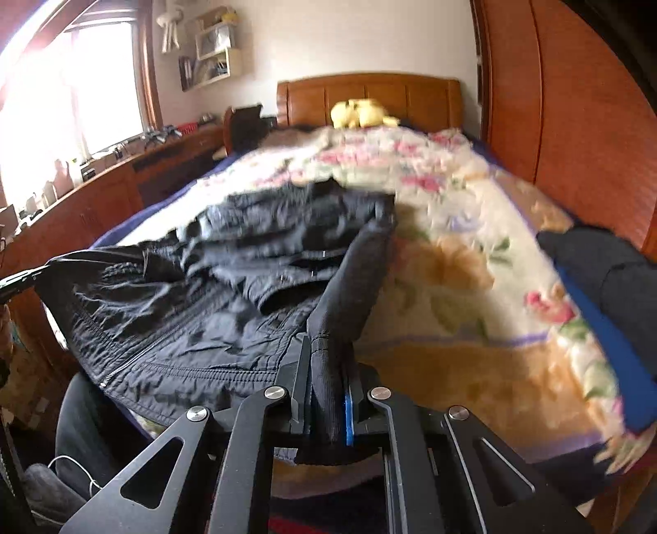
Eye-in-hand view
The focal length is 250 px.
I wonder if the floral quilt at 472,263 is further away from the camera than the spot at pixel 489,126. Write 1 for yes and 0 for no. 0
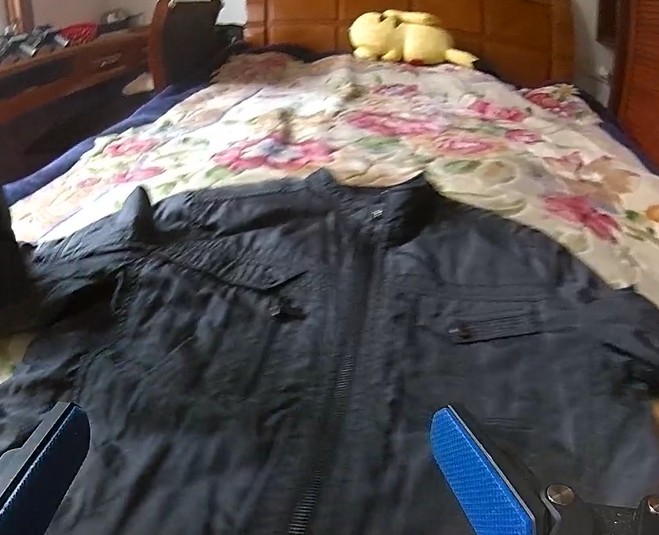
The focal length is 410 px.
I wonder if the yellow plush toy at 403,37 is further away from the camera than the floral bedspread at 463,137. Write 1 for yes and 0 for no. 1
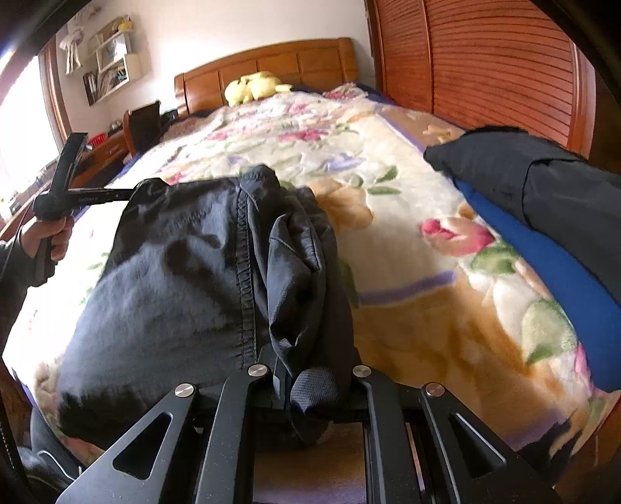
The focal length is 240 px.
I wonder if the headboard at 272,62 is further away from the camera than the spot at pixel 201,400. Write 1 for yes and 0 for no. 1
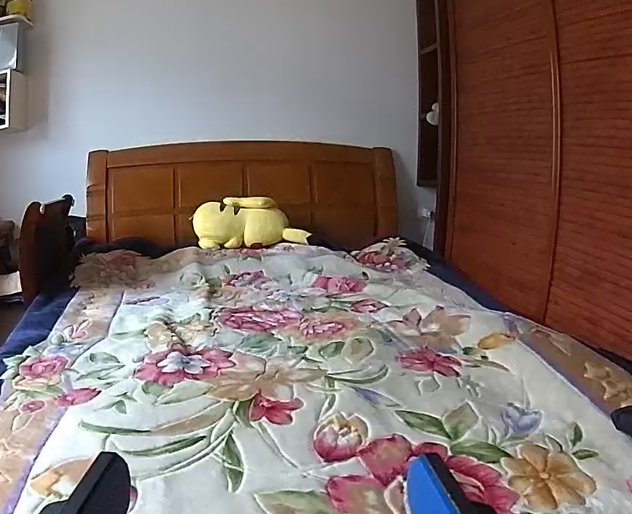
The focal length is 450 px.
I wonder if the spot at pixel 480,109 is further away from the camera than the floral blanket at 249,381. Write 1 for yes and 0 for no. 1
